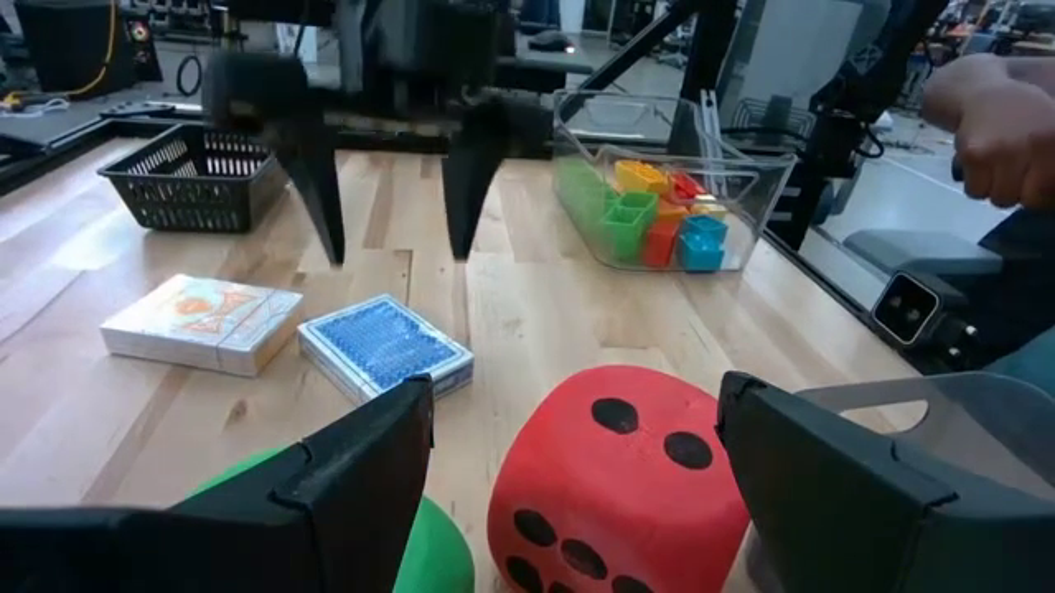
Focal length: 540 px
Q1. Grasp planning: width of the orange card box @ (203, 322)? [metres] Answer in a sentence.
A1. The estimated width of the orange card box @ (203, 322) is 0.097 m.

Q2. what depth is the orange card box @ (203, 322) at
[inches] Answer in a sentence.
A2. The camera sees the orange card box @ (203, 322) at a depth of 12.5 in.

